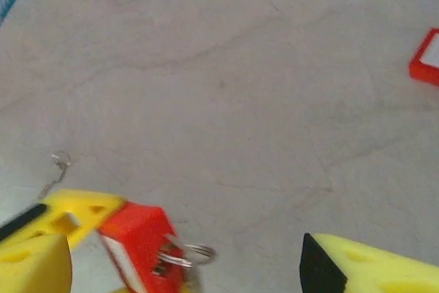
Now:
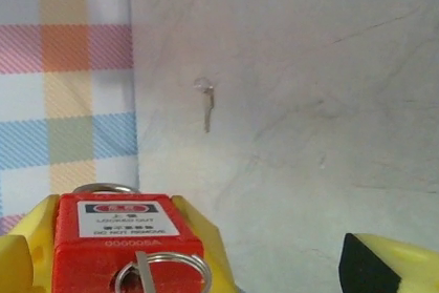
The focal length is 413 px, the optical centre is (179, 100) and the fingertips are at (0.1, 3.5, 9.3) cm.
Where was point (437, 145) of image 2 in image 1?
[268, 284]
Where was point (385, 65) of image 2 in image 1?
[250, 216]
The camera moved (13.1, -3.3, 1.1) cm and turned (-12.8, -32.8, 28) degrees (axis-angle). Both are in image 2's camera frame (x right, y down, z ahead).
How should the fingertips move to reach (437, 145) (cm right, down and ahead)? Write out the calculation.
Match in image 1: (268, 284)
Lens distortion: small
With the camera's turn undone = (268, 284) rotated by (12.8, 32.8, -28) degrees = (657, 82)
Disparity in x = 657 − 437 = 220 px
Pixels from centre = 657 − 179 = 478 px
Depth = (focal length × move right − pixels from centre × move ahead) ÷ disparity = (413 × 13.1 − 478 × 1.1) ÷ 220 = (5410.3 − 525.8) ÷ 220 = 4884.5 ÷ 220 = 22.2 cm
Right of the camera ≈ 14.0 cm
Down from the camera ≈ 2.5 cm
From the fingertips = (right, down, depth) − fingertips = (14.0, 2.5, 22.2) − (0.1, 3.5, 9.3) = (13.9, -1.0, 12.9) cm
Between the fingers? no
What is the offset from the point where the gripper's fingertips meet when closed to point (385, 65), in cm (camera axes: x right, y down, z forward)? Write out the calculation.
Match in image 1: (250, 216)
Lens distortion: small
With the camera's turn undone = (250, 216) rotated by (12.8, 32.8, -28) degrees = (585, 13)
Disparity in x = 585 − 385 = 200 px
Pixels from centre = 585 − 179 = 406 px
Depth = (focal length × move right − pixels from centre × move ahead) ÷ disparity = (413 × 13.1 − 406 × 1.1) ÷ 200 = (5410.3 − 446.6) ÷ 200 = 4963.7 ÷ 200 = 24.8 cm
Right of the camera = (x − centre x) × depth ÷ focal length = (385 − 179) × 24.8 ÷ 413 = 12.4 cm
Down from the camera = (y − centre y) × depth ÷ focal length = (65 − 100) × 24.8 ÷ 413 = -2.1 cm
From the fingertips = (right, down, depth) − fingertips = (12.4, -2.1, 24.8) − (0.1, 3.5, 9.3) = (12.3, -5.6, 15.5) cm
Between the fingers? no
